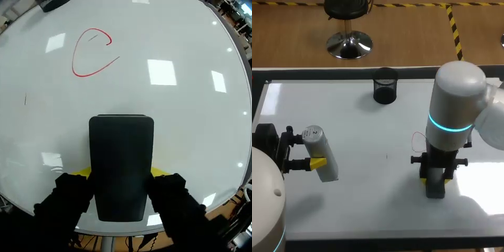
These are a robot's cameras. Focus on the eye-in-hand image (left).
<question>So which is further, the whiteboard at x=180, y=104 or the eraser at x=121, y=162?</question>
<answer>whiteboard</answer>
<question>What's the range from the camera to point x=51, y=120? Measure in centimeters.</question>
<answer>11.0</answer>
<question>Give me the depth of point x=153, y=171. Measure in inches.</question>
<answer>3.6</answer>
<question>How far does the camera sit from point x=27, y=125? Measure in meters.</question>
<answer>0.108</answer>
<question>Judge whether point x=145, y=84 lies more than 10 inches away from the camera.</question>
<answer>No</answer>
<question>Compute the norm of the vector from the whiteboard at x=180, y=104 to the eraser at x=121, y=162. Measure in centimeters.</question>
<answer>9.2</answer>
